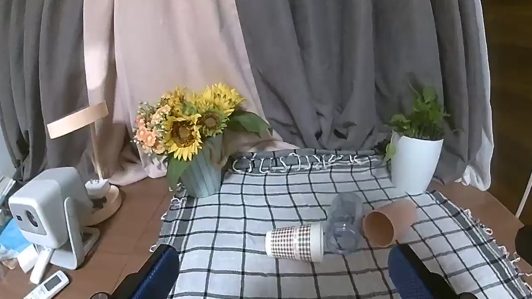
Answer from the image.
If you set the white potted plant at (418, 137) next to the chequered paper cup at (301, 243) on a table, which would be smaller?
the chequered paper cup
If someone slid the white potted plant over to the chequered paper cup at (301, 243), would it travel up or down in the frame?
down
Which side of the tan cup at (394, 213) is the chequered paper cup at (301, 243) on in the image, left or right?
left
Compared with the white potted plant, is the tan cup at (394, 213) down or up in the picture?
down
